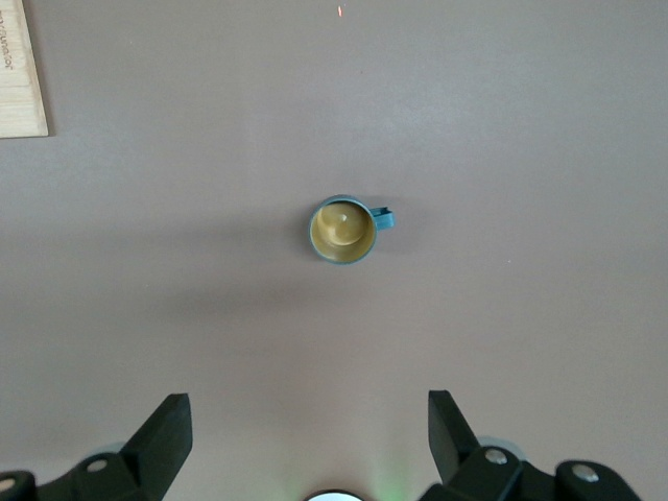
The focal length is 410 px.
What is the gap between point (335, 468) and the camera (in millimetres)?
676

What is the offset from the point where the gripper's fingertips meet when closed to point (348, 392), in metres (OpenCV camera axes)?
(0.029, 0.165, 0.480)

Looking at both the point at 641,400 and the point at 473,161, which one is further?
the point at 641,400

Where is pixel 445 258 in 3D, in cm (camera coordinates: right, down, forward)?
(15.9, 0.9, 59.3)

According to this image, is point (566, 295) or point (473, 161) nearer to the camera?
point (473, 161)

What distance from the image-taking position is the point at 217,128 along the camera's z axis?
1.840 feet

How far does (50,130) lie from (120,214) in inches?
5.81

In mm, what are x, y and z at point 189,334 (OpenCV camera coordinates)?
(-230, 129, 630)

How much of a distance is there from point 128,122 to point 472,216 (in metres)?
0.503

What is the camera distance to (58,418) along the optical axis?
66.9cm

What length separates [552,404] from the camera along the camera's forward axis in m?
0.638

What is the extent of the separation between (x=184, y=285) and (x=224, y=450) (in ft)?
0.959

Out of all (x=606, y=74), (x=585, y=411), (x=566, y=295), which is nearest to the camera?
(x=606, y=74)

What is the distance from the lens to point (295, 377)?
641 mm

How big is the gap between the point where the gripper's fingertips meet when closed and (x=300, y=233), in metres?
0.438

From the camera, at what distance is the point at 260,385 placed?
645mm

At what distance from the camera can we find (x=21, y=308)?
0.626 metres

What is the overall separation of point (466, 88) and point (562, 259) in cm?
28.3

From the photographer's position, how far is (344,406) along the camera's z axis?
0.649 metres

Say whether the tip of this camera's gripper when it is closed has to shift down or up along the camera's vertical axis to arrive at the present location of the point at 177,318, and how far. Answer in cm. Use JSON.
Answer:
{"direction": "down", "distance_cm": 4.4}

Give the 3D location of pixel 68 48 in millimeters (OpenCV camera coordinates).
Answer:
(-364, -277, 544)

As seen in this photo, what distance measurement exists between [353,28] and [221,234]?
335 mm

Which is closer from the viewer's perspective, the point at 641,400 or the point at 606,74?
the point at 606,74

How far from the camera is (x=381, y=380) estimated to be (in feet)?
2.091

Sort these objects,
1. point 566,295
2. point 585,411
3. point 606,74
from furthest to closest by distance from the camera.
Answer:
point 585,411 → point 566,295 → point 606,74

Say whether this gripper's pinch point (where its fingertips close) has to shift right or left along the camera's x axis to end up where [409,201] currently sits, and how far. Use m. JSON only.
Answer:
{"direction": "right", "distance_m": 0.115}

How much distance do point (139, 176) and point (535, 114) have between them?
0.562 meters
